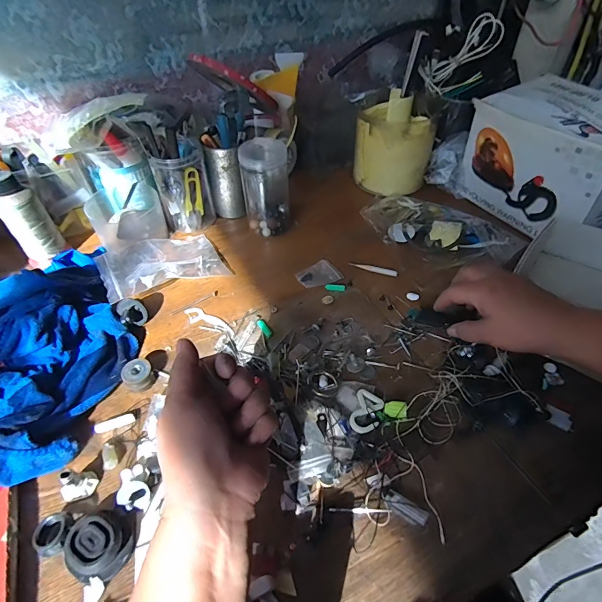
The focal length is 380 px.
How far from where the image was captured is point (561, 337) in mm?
303

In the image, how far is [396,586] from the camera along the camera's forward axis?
267 millimetres

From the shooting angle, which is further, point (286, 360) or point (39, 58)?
point (39, 58)

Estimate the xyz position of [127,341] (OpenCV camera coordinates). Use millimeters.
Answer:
(-194, 45, 420)

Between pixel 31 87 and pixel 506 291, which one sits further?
pixel 31 87

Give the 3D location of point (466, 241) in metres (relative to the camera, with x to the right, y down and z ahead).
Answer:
(0.230, -0.083, 0.523)

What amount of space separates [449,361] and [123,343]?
35.3 centimetres

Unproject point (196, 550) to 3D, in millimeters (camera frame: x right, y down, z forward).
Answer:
(-54, 128, 193)

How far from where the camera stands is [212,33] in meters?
0.578

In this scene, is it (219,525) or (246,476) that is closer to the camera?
(219,525)

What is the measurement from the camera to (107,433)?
1.171 ft

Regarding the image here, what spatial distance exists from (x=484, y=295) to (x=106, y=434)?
1.226ft

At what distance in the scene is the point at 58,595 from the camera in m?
0.275

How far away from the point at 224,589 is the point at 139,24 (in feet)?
2.180

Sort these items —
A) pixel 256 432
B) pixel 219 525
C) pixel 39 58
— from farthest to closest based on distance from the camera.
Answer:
pixel 39 58 → pixel 256 432 → pixel 219 525

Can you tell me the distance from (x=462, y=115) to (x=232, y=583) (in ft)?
2.127

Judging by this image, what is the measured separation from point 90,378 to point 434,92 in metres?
0.623

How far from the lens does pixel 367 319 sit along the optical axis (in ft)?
1.463

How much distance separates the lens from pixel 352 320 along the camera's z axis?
443 mm

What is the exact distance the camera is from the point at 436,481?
0.315 m

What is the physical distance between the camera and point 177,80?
1.943 ft

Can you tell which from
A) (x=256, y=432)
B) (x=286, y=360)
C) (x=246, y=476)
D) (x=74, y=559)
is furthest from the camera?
(x=286, y=360)

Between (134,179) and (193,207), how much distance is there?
9.5cm
